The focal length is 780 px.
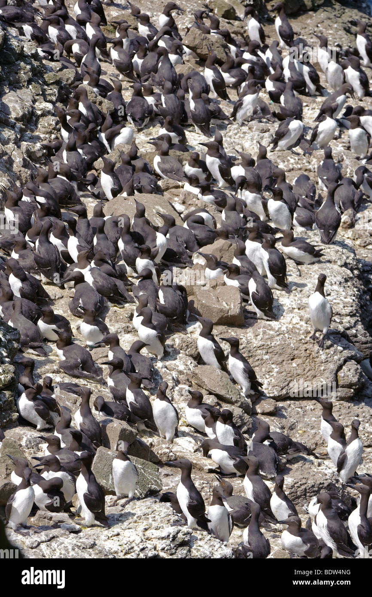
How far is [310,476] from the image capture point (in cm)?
1020

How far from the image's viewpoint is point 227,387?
35.0ft

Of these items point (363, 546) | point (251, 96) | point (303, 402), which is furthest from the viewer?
point (251, 96)

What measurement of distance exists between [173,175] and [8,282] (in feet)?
17.1

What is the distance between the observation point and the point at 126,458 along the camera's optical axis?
26.5ft

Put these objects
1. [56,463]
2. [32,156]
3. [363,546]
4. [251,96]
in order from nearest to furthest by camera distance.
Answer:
[56,463], [363,546], [32,156], [251,96]

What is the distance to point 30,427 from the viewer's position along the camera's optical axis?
9.05 metres

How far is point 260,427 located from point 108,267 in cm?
359

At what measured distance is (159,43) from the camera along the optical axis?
20.0 metres

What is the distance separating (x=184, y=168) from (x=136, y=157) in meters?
0.97

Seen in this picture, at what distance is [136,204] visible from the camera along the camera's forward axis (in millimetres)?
13266

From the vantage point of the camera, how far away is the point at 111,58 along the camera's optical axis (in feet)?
64.3

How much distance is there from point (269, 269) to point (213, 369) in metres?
2.40

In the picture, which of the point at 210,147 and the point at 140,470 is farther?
the point at 210,147

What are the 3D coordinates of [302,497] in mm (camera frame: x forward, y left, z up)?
(9961, -1486, -2531)

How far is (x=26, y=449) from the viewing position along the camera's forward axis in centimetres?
848

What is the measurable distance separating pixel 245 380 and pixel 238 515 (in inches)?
105

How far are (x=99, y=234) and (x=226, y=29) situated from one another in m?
10.6

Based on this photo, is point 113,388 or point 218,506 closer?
point 218,506

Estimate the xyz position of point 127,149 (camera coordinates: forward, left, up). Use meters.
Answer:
(15.74, 1.17, 3.00)

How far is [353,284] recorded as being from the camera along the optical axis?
13.6 metres

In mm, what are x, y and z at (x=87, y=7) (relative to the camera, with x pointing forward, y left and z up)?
(20109, 2535, 7495)

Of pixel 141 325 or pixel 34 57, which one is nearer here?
pixel 141 325
